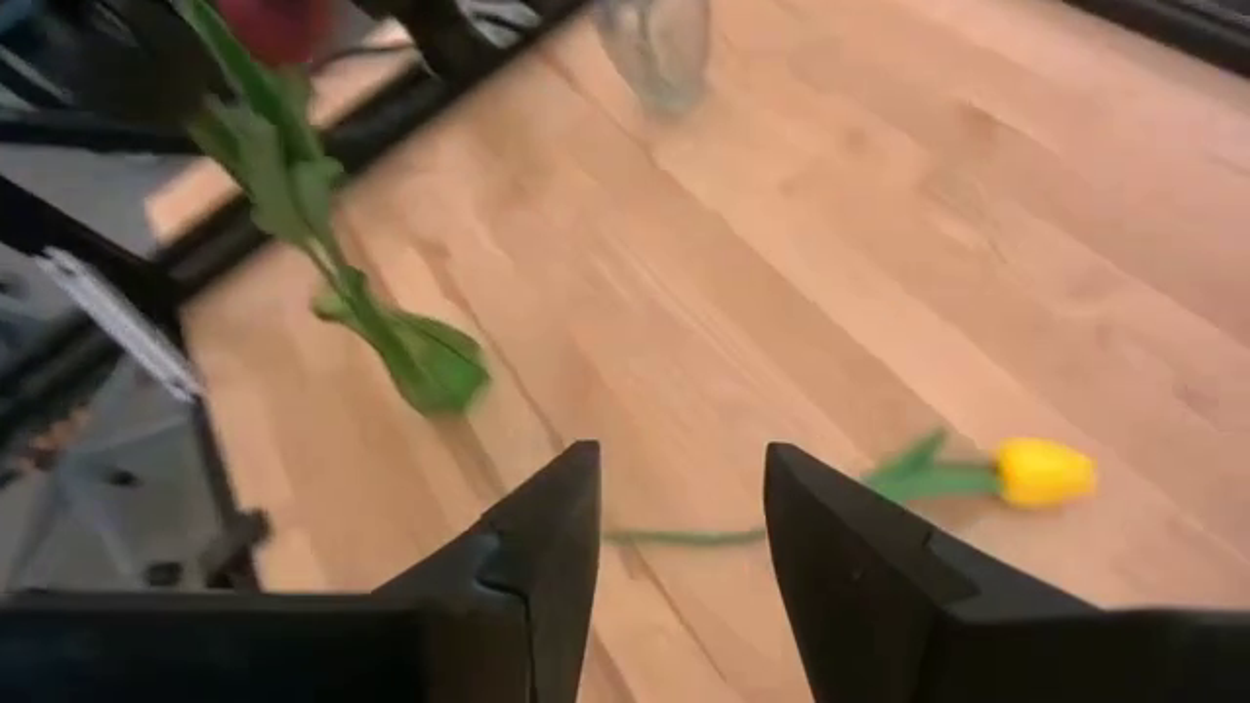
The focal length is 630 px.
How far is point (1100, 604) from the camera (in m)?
0.307
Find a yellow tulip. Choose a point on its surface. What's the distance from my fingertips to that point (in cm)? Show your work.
Where the fingertips would meet: pixel (688, 462), depth ~ 10.9 cm
Yellow tulip: pixel (1047, 477), depth ~ 31.2 cm
Ahead = object depth - fingertip depth = 31.2 - 10.9 = 20.3 cm
Right of the fingertips ~ 20.0 cm
Down from the fingertips ~ 4.3 cm
Straight-line distance = sqrt(ahead**2 + right**2 + down**2) = sqrt(20.3**2 + 20.0**2 + 4.3**2) = 28.8 cm
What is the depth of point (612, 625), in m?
0.365
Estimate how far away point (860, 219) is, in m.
0.436
